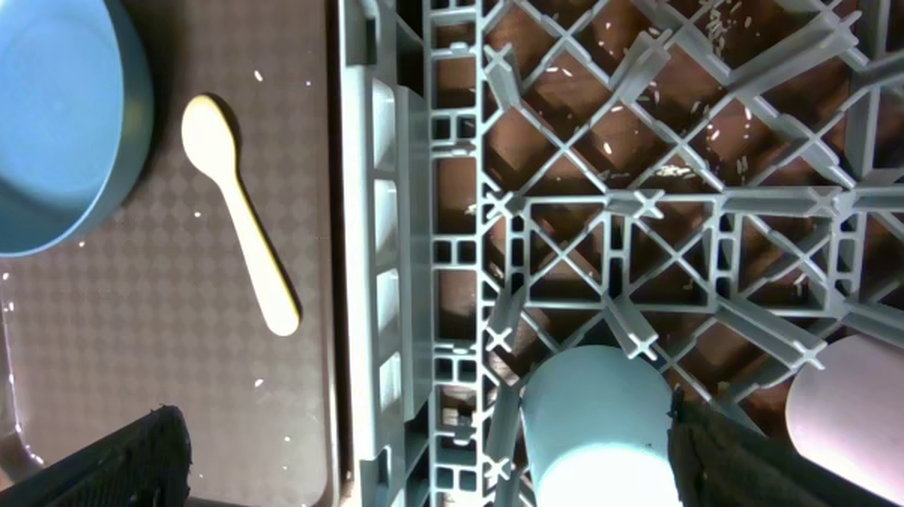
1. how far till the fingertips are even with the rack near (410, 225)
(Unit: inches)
That'd be 6.1 inches.
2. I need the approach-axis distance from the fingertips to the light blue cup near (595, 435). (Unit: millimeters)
About 65 millimeters, forward only.
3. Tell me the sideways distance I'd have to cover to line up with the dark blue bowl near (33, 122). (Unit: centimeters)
Roughly 27.3 centimeters left.
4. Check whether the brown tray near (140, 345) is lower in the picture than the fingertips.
No.
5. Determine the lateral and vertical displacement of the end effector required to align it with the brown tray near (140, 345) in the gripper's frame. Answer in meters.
You'd move 0.200 meters left and 0.123 meters down.
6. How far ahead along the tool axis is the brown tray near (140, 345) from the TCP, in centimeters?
Around 21.8 centimeters to go.
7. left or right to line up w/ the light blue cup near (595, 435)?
Right, as far as I can tell.
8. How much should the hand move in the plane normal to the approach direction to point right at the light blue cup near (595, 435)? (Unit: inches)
Go 2.5 inches right and 2.3 inches down.
